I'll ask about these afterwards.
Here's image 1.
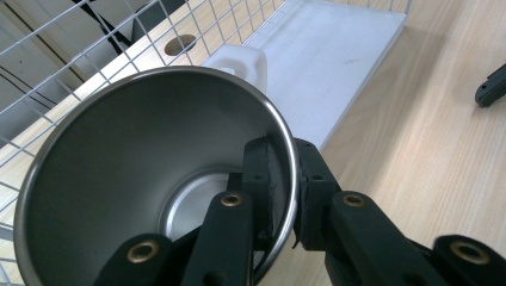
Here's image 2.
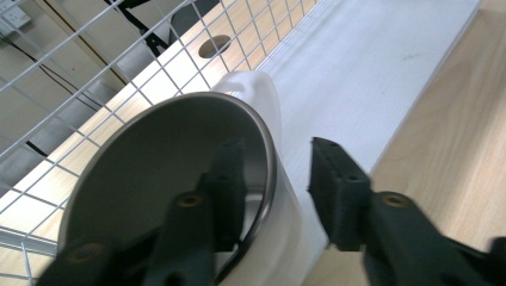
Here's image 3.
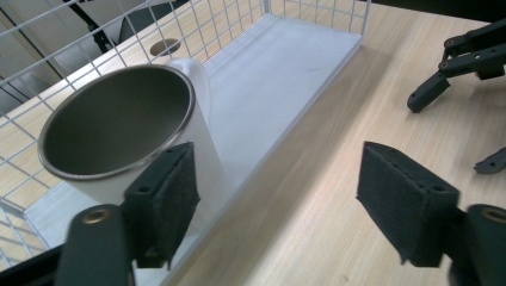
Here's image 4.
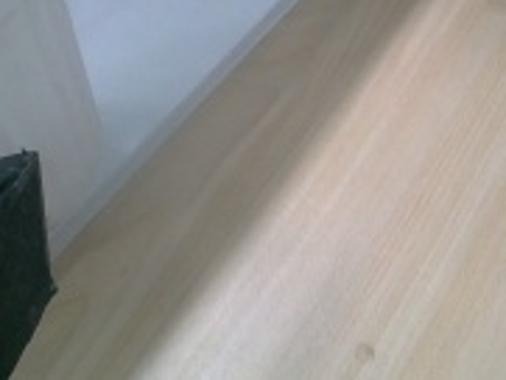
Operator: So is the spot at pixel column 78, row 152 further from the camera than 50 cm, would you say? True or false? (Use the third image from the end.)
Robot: false
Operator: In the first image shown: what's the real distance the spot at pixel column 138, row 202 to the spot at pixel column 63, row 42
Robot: 177.2 cm
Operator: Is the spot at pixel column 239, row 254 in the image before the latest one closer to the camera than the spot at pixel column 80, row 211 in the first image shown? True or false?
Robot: false
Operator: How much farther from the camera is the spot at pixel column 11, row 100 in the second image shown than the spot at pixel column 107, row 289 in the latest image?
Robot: 127.3 cm
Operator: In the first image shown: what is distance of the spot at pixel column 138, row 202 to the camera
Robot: 15.8 cm
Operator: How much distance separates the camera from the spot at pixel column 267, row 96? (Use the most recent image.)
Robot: 25.5 cm
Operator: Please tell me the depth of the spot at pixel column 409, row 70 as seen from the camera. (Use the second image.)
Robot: 20.8 cm
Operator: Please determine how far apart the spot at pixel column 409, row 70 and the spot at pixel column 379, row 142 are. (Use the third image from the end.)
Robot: 7.4 cm
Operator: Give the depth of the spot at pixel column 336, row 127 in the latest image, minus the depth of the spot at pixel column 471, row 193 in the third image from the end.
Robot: 8.4 cm
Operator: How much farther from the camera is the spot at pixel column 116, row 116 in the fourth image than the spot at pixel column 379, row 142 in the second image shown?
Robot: 4.6 cm
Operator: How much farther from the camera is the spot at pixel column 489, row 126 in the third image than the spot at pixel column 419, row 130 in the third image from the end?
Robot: 4.9 cm
